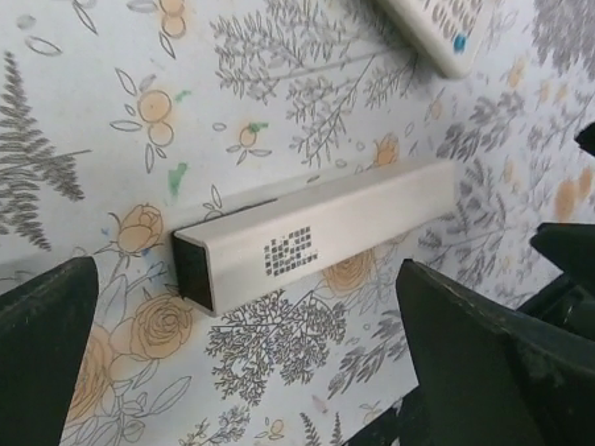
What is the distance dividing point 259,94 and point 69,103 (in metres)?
0.077

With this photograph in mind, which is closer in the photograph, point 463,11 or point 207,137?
point 207,137

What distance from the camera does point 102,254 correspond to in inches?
6.84

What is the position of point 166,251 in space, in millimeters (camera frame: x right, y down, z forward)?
(-49, 11, 191)

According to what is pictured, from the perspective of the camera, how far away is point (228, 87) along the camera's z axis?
197 mm

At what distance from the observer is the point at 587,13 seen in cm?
40.6

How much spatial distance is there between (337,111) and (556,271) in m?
0.307

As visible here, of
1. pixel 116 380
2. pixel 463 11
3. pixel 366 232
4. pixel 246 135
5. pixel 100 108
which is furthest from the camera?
pixel 463 11

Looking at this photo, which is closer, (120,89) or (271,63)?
(120,89)

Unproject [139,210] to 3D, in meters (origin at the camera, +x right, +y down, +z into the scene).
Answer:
(-0.056, -0.004, 0.180)

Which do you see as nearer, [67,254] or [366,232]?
[67,254]

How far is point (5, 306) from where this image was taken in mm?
100

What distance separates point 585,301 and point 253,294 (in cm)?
37.4

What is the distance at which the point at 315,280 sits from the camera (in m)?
0.250

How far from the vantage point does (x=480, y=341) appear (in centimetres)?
10.0

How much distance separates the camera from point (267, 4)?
0.202 metres

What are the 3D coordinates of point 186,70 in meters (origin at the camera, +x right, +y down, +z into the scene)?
(-0.040, -0.055, 0.183)

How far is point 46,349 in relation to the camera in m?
0.111

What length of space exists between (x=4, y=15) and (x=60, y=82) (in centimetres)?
2.4

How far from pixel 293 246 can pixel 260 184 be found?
3.4 centimetres

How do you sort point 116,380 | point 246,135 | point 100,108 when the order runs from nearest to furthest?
point 100,108 → point 116,380 → point 246,135

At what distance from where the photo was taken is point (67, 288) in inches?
4.88

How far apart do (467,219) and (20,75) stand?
0.895 feet
